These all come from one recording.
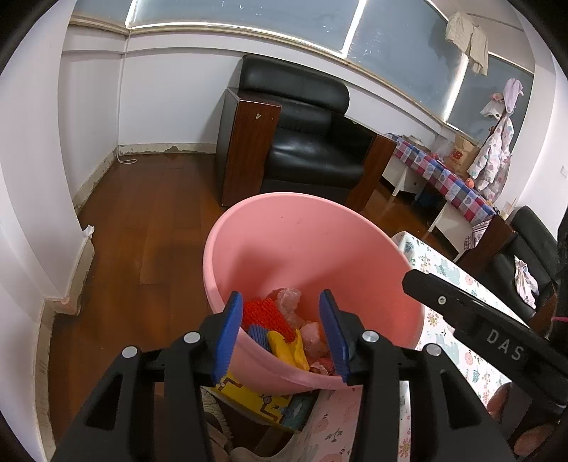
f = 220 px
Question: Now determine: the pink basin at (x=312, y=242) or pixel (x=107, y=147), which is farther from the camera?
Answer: pixel (x=107, y=147)

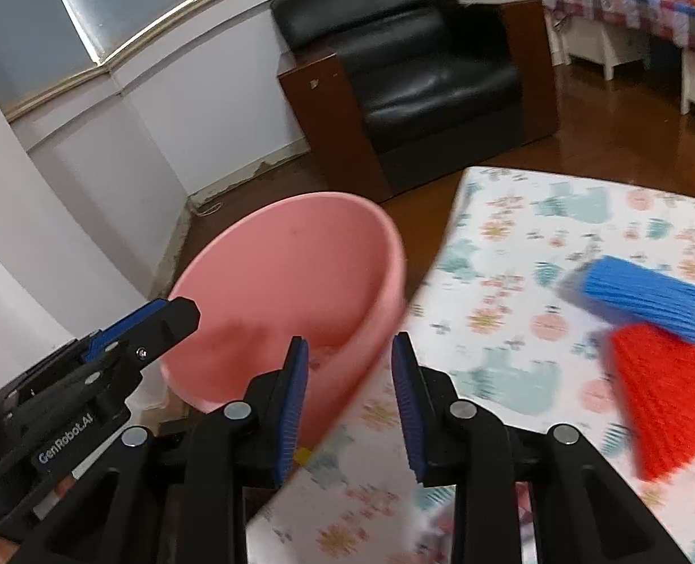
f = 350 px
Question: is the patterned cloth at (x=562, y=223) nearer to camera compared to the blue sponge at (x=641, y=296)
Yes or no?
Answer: No

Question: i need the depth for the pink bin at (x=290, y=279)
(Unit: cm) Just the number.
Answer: 38.9

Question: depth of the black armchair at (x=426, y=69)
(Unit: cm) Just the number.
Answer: 102.9

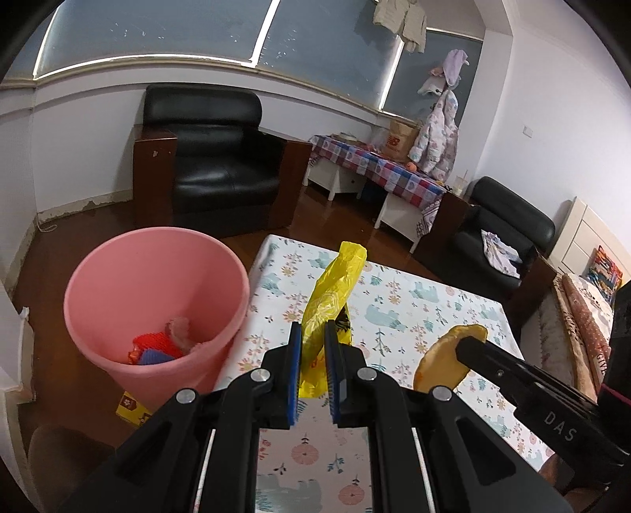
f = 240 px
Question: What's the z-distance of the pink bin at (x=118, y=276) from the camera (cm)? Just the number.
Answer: 26.1

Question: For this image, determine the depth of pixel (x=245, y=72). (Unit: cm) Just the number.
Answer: 122.6

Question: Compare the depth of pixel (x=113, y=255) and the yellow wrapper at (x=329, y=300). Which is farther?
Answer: pixel (x=113, y=255)

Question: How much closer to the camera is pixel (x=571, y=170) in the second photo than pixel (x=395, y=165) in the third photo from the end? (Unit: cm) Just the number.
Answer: 90.1

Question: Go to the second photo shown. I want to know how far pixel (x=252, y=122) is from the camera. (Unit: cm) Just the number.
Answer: 159.6

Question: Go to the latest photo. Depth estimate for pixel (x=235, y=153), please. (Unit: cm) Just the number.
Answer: 136.3

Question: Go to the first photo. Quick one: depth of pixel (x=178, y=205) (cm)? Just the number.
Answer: 101.2

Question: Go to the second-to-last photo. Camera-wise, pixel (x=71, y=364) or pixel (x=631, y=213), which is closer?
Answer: pixel (x=71, y=364)

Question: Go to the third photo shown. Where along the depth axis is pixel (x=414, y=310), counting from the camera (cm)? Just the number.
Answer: 36.6

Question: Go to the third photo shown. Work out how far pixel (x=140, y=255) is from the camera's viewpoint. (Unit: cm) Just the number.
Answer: 28.7

